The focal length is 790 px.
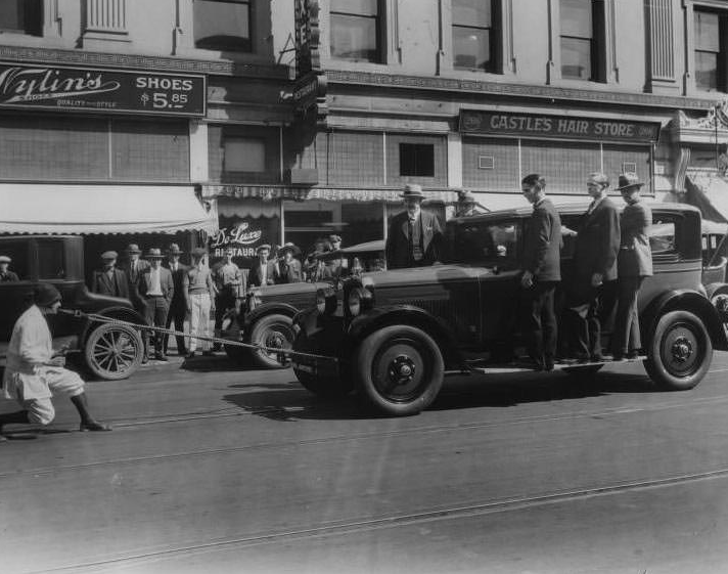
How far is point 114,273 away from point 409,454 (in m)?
7.06

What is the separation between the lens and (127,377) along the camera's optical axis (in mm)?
10078

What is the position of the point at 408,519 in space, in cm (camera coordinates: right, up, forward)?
(24, -124, 421)

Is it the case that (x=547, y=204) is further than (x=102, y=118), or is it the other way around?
(x=102, y=118)

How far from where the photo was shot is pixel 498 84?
55.3 feet

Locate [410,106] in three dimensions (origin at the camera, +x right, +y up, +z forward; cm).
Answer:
(97, 374, 1634)

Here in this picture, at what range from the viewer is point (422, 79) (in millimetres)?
16416

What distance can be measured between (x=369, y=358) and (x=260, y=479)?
2003mm

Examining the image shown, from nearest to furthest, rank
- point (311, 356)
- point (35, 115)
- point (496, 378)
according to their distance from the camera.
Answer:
point (311, 356), point (496, 378), point (35, 115)

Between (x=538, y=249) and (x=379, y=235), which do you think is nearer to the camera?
(x=538, y=249)

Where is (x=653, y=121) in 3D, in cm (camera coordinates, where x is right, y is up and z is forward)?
(663, 379, 1800)

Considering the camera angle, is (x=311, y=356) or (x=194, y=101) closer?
(x=311, y=356)

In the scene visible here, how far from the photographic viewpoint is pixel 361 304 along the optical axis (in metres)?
7.08

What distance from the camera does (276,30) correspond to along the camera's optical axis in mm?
15675

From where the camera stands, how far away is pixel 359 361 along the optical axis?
676cm

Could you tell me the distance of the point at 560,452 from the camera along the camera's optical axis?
18.4ft

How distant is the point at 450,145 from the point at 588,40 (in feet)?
14.5

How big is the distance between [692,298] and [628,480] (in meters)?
3.89

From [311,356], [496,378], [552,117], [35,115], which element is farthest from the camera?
[552,117]

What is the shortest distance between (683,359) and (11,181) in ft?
36.7

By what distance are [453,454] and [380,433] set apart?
0.87m

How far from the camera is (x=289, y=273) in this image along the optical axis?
41.5 ft

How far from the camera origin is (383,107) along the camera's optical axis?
16163 mm
